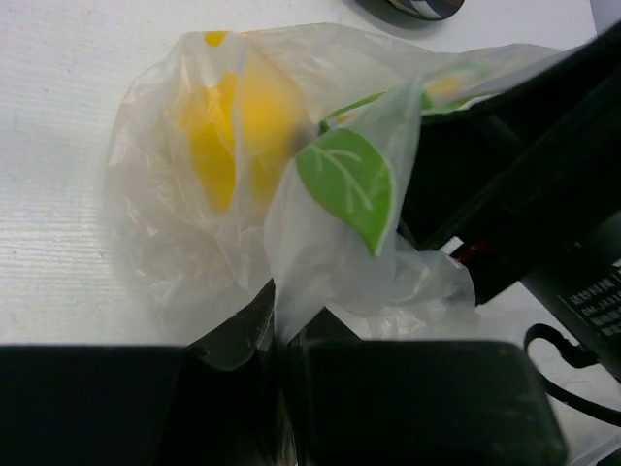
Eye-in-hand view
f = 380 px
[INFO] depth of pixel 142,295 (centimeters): 21.0
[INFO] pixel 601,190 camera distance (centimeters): 10.7
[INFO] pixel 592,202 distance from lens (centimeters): 10.9
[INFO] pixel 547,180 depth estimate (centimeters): 11.2
